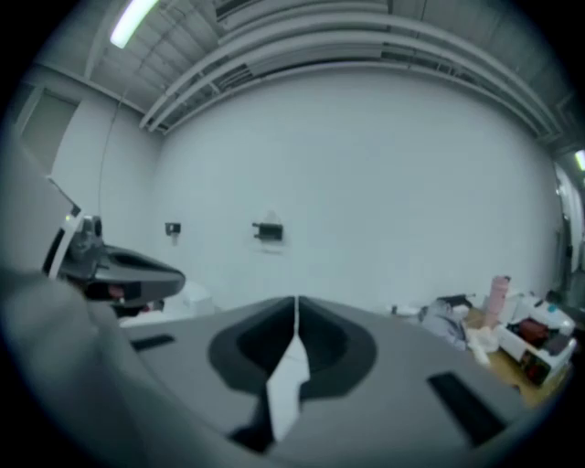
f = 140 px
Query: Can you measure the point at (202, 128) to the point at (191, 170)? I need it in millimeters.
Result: 570mm.
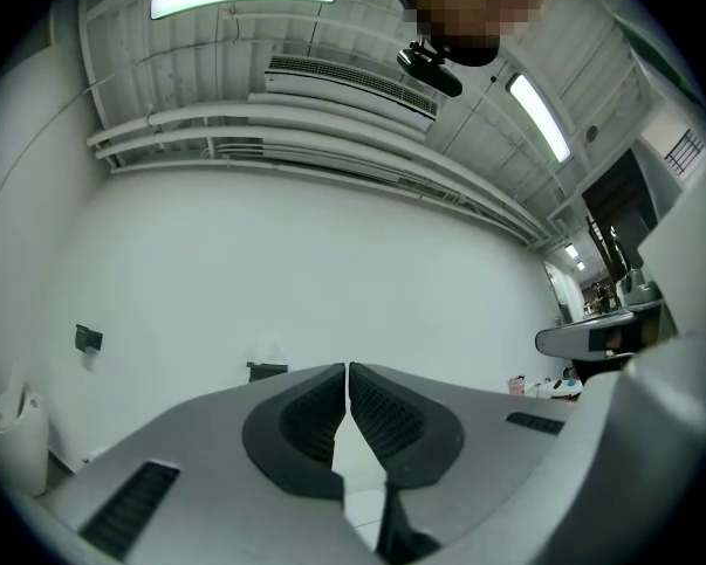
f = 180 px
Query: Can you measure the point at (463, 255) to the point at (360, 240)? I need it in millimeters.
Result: 1066mm.
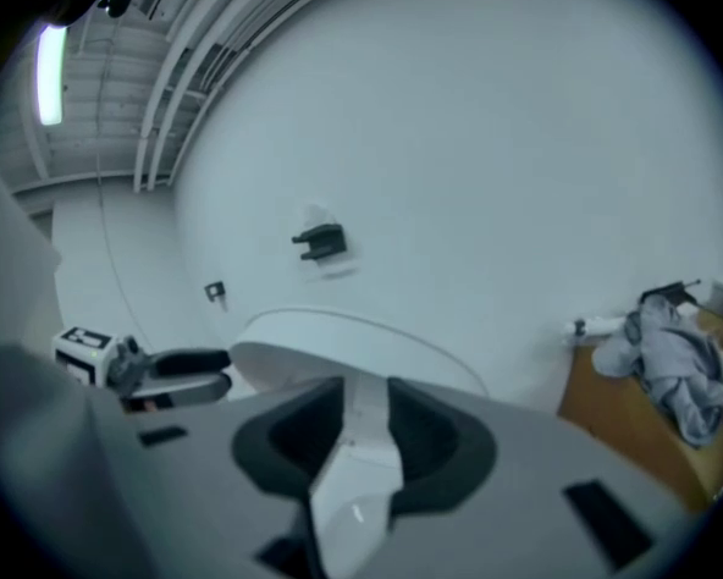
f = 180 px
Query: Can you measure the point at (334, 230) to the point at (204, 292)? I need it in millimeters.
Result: 1739mm.
